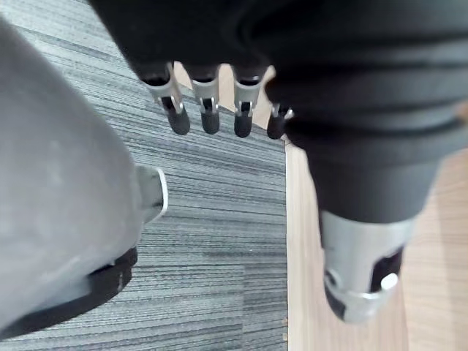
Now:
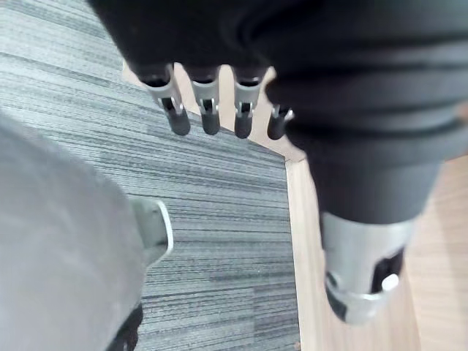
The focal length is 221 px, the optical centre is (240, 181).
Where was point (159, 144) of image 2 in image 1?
[157, 121]
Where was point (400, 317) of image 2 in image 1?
[388, 303]
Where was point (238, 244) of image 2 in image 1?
[232, 223]
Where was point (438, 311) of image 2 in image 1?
[427, 300]
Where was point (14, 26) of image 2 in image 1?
out of view
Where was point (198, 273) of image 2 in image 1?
[192, 247]
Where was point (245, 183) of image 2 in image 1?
[242, 164]
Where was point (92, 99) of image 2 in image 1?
[92, 72]
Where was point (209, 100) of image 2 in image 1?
on the gripper
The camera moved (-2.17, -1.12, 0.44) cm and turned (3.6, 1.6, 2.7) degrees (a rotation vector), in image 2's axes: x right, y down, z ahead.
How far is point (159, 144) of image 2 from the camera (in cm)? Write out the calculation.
In image 1: (157, 121)
Lens distortion: small
With the camera's turn undone = (157, 121) rotated by (-3.6, -1.6, -2.7) degrees = (149, 139)
Parallax in x = 149 - 159 = -10 px
Pixels from centre = 149 - 240 = -91 px
Depth = (focal length * move right - pixels from centre * move ahead) / parallax = (221 * (-2.17) - (-91) * 0.44) / (-10) = (-479.57 - (-40.04)) / (-10) = -439.53 / (-10) = 44.0 cm
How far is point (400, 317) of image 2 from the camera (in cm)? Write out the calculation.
In image 1: (388, 303)
Lens distortion: small
With the camera's turn undone = (388, 303) rotated by (-3.6, -1.6, -2.7) degrees = (390, 312)
Parallax in x = 390 - 400 = -10 px
Pixels from centre = 390 - 240 = 150 px
Depth = (focal length * move right - pixels from centre * move ahead) / parallax = (221 * (-2.17) - 150 * 0.44) / (-10) = (-479.57 - 66) / (-10) = -545.57 / (-10) = 54.6 cm
